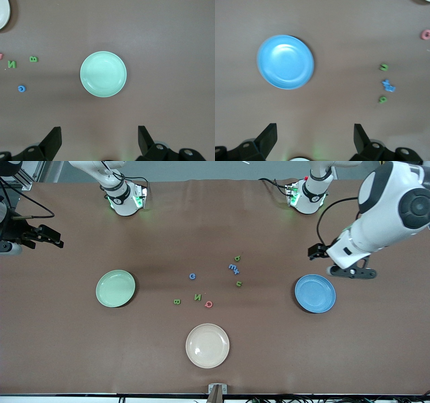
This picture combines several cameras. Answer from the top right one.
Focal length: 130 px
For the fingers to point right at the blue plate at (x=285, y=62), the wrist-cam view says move up.
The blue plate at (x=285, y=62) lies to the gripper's left.
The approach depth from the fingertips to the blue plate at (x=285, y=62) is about 338 millimetres.
